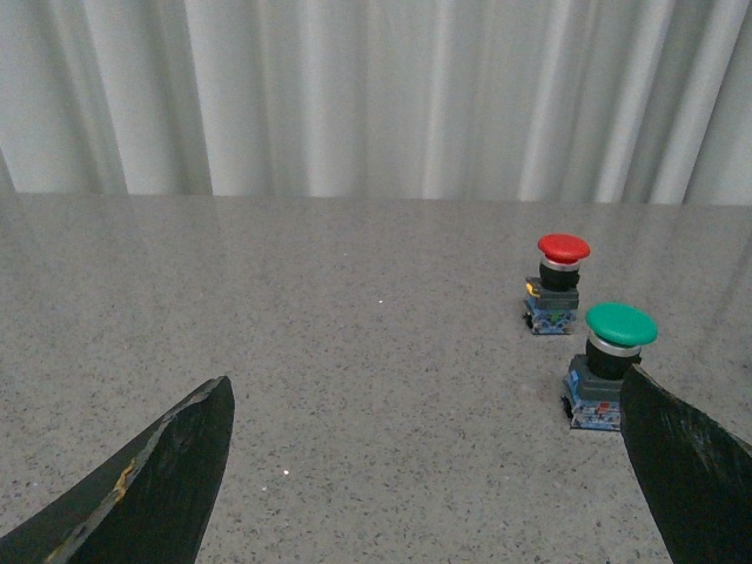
From the camera, how far is the green switch at (619, 329)? A rough figure will do.
26 centimetres

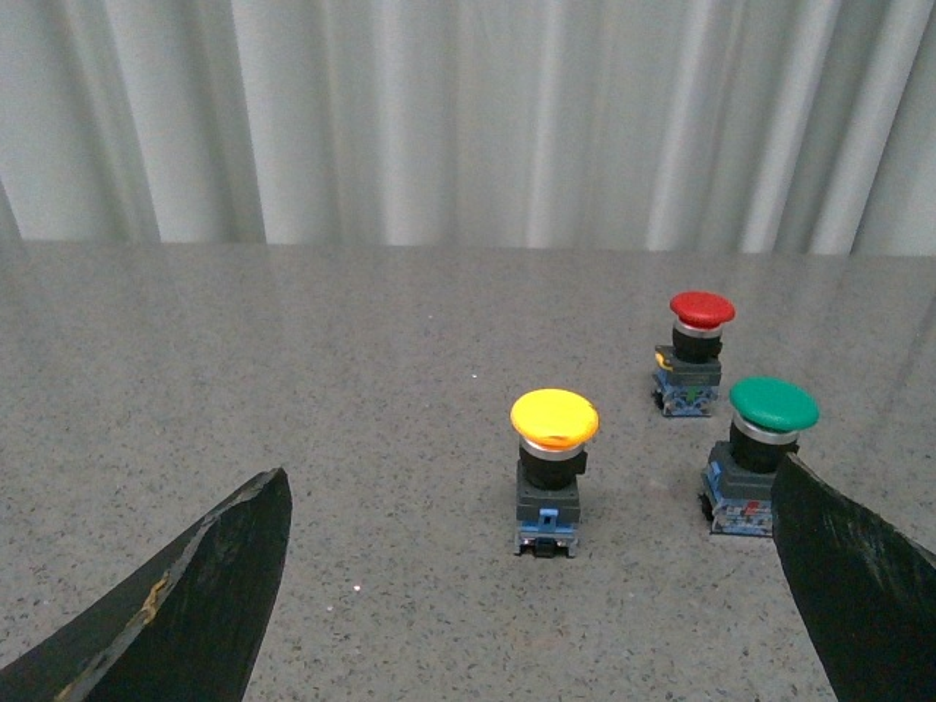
From the camera, how far is the yellow button at (555, 467)? A rough figure will do.
26 centimetres

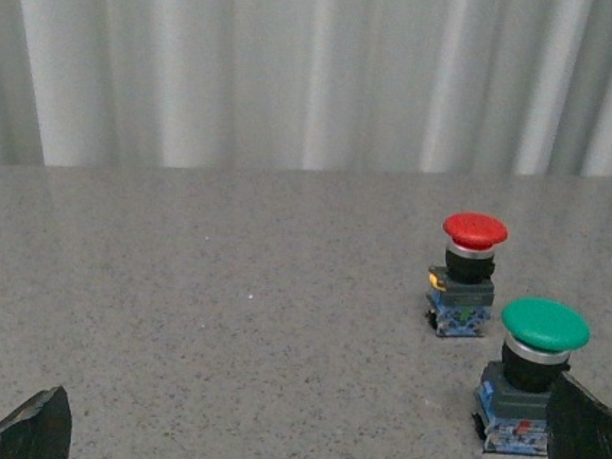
From the camera, how far is the green switch at (530, 375)? A rough figure will do.
27 centimetres

